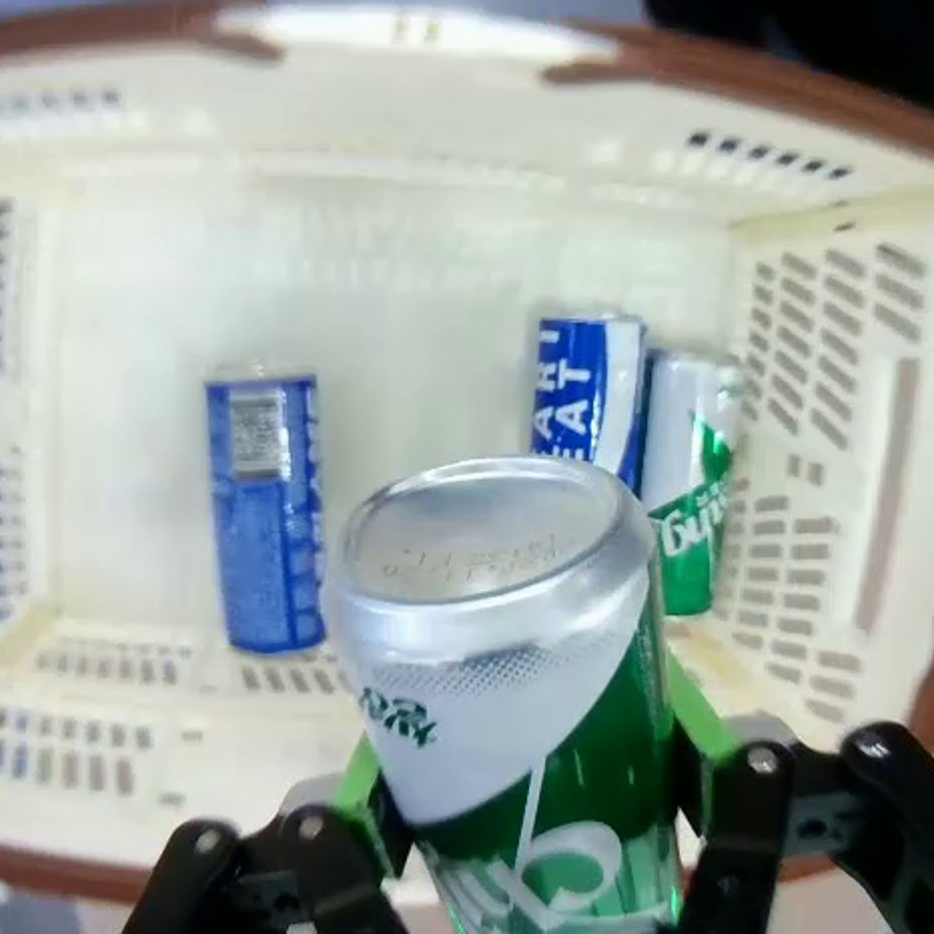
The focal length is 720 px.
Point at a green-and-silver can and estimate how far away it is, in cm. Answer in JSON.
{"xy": [698, 480], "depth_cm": 33.4}
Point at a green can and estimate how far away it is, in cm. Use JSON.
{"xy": [518, 718], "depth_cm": 9.5}
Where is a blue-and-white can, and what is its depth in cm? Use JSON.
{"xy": [588, 397], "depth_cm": 31.5}
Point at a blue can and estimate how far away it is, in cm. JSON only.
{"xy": [267, 504], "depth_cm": 30.7}
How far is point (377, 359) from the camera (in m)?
0.344
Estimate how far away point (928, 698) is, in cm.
20.7
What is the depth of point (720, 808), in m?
0.091
